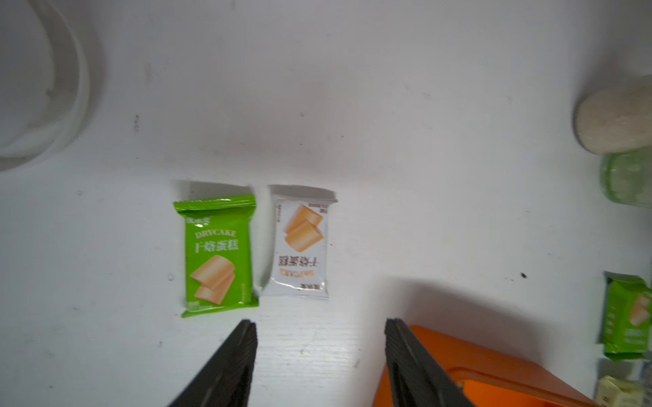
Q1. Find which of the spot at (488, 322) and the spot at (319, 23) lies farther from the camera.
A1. spot at (488, 322)

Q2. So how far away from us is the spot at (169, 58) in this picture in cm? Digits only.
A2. 17.3

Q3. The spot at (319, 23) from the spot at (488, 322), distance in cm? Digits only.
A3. 30.4

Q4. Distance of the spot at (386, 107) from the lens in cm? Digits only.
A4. 20.4

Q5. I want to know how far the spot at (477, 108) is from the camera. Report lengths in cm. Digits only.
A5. 22.0

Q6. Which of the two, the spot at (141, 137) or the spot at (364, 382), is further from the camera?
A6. spot at (364, 382)

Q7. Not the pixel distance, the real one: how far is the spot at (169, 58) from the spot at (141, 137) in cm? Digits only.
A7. 6.0

